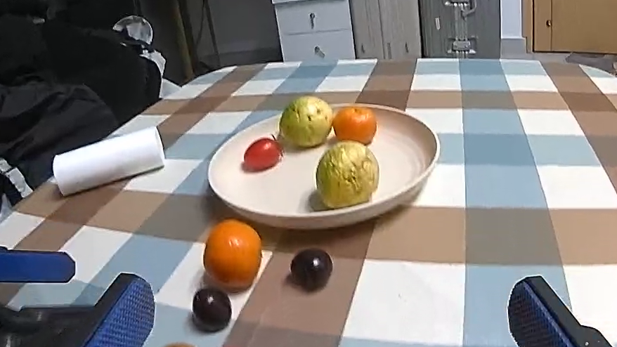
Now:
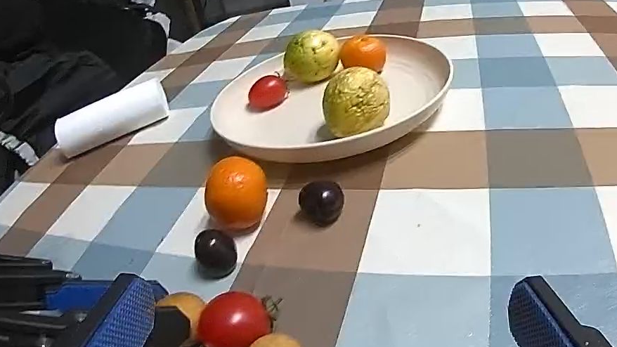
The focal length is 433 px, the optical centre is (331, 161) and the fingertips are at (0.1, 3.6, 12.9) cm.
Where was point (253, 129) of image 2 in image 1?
[248, 190]
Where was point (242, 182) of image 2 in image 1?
[239, 246]
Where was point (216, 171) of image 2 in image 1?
[216, 233]
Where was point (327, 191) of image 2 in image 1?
[317, 259]
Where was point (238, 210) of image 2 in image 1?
[234, 270]
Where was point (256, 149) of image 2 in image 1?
[252, 213]
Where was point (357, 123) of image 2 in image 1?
[347, 195]
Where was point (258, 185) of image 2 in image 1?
[254, 249]
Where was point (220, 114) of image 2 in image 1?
[217, 172]
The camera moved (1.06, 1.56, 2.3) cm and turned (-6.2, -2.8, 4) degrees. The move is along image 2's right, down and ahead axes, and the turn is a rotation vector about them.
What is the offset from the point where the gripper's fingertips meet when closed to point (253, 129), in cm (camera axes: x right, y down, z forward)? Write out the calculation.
Match in image 1: (248, 190)
Lens distortion: small
With the camera's turn undone = (248, 190) rotated by (6.2, 2.8, -4) degrees = (270, 148)
Parallax in y = 148 − 129 = 19 px
Pixels from centre = 148 − 161 = -13 px
Depth = (focal length × move down − pixels from centre × move ahead) ÷ parallax = (433 × 1.56 − (-13) × 2.3) ÷ 19 = (675.48 − (-29.9)) ÷ 19 = 705.38 ÷ 19 = 37.1 cm
Right of the camera = (x − centre x) × depth ÷ focal length = (253 − 331) × 37.1 ÷ 433 = -6.7 cm
Down from the camera = (y − centre y) × depth ÷ focal length = (129 − 161) × 37.1 ÷ 433 = -2.7 cm
Offset = (right, down, depth) − fingertips = (-6.7, -2.7, 37.1) − (0.1, 3.6, 12.9) = (-6.8, -6.3, 24.2) cm
Would the fingertips close on that exact spot? no
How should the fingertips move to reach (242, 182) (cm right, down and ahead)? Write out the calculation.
Match in image 1: (239, 246)
Lens distortion: small
With the camera's turn undone = (239, 246) rotated by (6.2, 2.8, -4) degrees = (267, 203)
Parallax in x = 267 − 242 = 25 px
Pixels from centre = 267 − 331 = -64 px
Depth = (focal length × move right − pixels from centre × move ahead) ÷ parallax = (433 × 1.06 − (-64) × 2.3) ÷ 25 = (458.98 − (-147.2)) ÷ 25 = 606.18 ÷ 25 = 24.2 cm
Right of the camera = (x − centre x) × depth ÷ focal length = (242 − 331) × 24.2 ÷ 433 = -5.0 cm
Down from the camera = (y − centre y) × depth ÷ focal length = (182 − 161) × 24.2 ÷ 433 = 1.2 cm
Offset = (right, down, depth) − fingertips = (-5.0, 1.2, 24.2) − (0.1, 3.6, 12.9) = (-5.1, -2.4, 11.3) cm
Would the fingertips close on that exact spot? no
